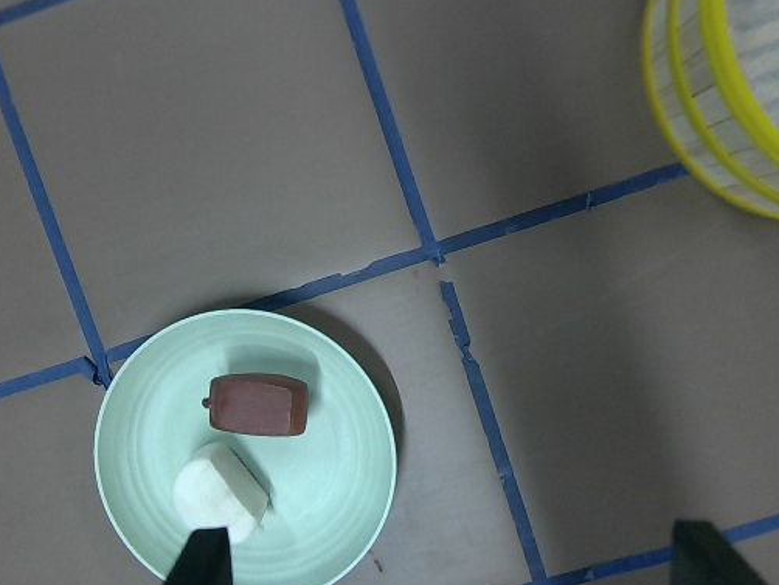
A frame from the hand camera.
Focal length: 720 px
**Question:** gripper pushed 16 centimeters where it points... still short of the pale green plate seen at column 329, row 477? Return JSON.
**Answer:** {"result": true}

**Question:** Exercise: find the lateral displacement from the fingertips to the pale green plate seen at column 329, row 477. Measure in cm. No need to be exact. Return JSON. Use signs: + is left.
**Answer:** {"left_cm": 6}

